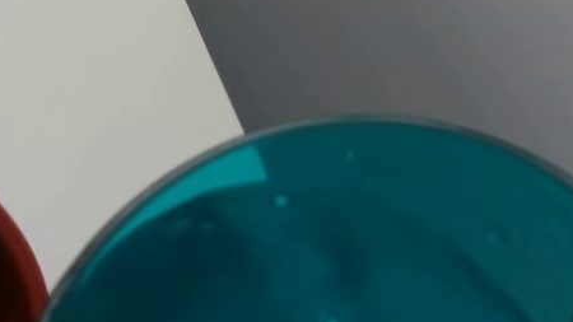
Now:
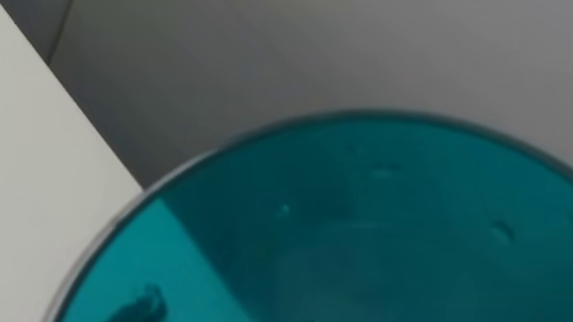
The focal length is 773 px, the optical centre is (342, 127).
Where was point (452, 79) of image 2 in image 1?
out of view
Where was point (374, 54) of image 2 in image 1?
out of view
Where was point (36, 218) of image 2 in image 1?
[93, 75]
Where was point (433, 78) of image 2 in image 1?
out of view
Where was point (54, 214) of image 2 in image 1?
[115, 77]
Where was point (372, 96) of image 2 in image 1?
[496, 48]
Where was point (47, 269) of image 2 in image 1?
[94, 140]
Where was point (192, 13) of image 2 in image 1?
out of view
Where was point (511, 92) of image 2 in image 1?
out of view
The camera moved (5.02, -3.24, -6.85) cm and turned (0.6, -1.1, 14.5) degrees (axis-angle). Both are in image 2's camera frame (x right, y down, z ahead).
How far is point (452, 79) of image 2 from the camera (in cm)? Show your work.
In image 1: out of view, so can't triangulate
Depth by eye: about 39.1 cm
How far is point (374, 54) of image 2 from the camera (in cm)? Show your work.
In image 1: out of view, so can't triangulate
Depth by eye: about 41.1 cm
